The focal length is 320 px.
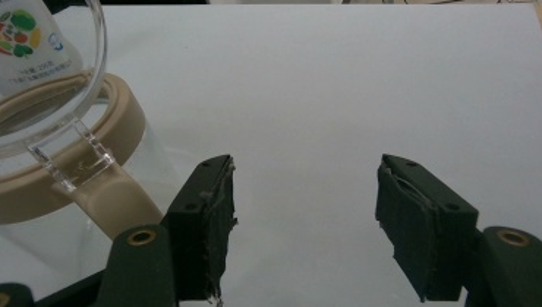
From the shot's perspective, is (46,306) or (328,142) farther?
(328,142)

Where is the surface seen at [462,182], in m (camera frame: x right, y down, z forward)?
(0.115, 0.017, 0.188)

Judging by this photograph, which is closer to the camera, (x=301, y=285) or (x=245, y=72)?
(x=301, y=285)

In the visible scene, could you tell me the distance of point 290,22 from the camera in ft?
1.278

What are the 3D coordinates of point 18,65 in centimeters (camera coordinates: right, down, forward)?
(-26.1, -9.1, 33.5)

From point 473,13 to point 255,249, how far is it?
338 millimetres

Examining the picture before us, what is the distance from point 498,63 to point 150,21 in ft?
1.434

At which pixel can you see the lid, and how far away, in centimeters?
[35,66], 34.1 centimeters

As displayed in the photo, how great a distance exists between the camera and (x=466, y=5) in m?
0.349

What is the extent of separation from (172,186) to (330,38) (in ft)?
0.756

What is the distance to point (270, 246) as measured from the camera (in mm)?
180

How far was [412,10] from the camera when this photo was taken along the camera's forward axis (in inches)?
14.18

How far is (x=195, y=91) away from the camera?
0.311 metres

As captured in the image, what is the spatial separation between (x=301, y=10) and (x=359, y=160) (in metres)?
0.271

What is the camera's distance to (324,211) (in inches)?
7.49

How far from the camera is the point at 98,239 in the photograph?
203 mm

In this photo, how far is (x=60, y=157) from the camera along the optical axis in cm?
10.2

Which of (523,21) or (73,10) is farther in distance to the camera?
(73,10)
